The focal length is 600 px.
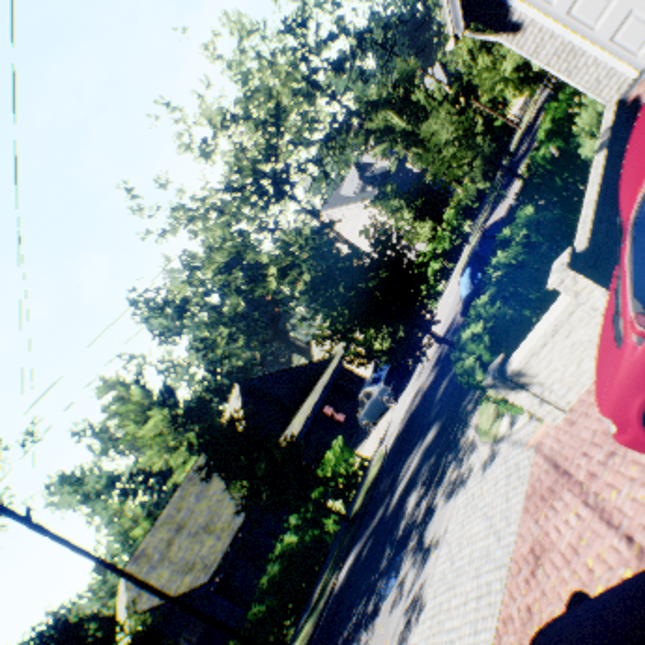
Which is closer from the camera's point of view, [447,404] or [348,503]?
[447,404]

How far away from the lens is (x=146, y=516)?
74.9m

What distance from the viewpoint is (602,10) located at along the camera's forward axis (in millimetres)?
9604

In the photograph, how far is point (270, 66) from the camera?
132 feet

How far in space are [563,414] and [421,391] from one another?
1450 centimetres

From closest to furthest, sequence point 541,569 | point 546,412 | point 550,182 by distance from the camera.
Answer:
point 541,569
point 546,412
point 550,182

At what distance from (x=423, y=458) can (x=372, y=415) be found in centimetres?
1235

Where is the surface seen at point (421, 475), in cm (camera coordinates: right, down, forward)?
(285, 417, 1671)

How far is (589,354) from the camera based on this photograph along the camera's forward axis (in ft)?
26.5

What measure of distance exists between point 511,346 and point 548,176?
20.3ft

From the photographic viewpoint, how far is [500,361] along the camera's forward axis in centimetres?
929

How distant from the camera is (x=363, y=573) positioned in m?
17.4

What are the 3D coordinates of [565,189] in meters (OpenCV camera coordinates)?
(5.91, -3.21, 13.54)

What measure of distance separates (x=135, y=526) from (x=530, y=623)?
75263 millimetres

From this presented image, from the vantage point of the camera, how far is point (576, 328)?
25.7 ft

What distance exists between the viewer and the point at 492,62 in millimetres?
23387

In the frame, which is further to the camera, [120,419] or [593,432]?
[120,419]

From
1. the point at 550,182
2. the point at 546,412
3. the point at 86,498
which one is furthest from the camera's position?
the point at 86,498

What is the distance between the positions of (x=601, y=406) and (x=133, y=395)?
73792 mm

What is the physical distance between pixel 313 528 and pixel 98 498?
209 ft

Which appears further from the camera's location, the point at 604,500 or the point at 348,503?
the point at 348,503

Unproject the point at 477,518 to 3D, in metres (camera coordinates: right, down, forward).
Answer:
(2.88, 3.51, 10.89)

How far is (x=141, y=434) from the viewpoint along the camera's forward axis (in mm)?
68900
